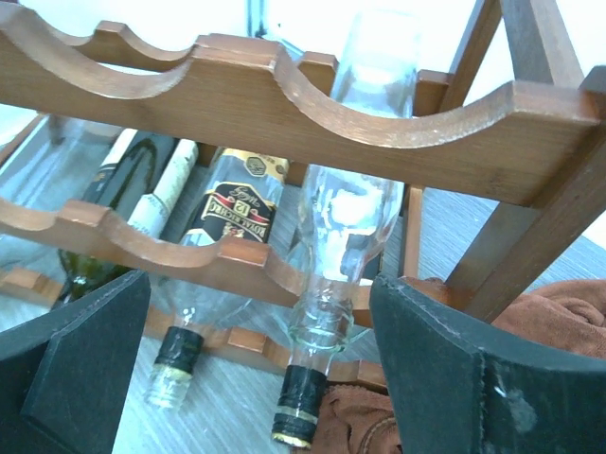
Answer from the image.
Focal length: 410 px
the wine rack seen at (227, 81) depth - 0.130 meters
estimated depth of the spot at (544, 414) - 0.061 meters
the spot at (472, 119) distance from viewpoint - 0.131 meters
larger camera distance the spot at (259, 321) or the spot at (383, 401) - the spot at (259, 321)
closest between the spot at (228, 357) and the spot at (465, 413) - the spot at (465, 413)
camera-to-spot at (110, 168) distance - 0.338 meters
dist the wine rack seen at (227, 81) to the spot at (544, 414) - 0.117 meters
